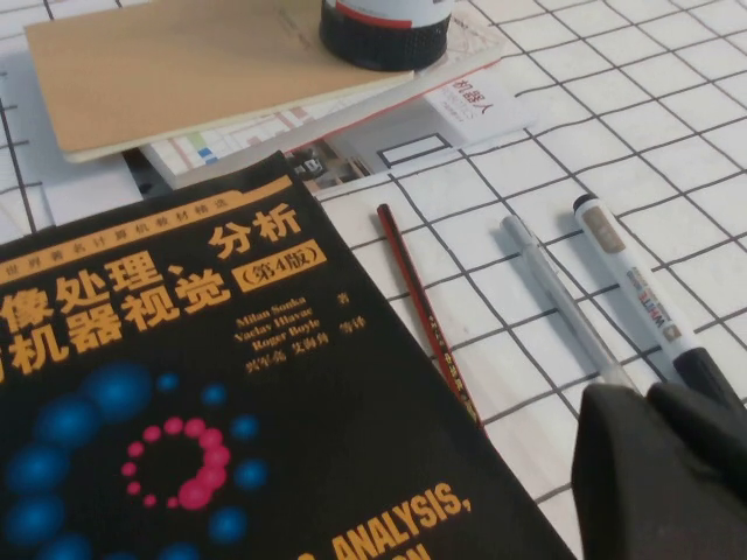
1. If the two vertical halves of the frame changed places, would the black textbook be found to the left of the centre line?
no
2. Which side of the image, right or left, is farther from the black textbook?
right
